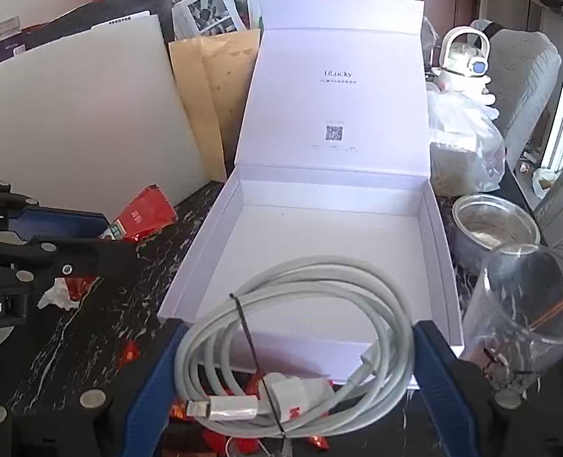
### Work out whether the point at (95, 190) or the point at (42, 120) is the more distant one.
The point at (95, 190).

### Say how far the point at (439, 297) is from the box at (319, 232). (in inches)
6.3 inches.

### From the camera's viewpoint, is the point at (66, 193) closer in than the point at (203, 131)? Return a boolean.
True

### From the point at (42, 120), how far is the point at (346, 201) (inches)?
13.8 inches.

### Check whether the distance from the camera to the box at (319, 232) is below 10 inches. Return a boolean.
False

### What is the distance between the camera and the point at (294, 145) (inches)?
16.5 inches.

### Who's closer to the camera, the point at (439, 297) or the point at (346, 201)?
The point at (439, 297).

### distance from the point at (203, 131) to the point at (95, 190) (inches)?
6.4 inches.

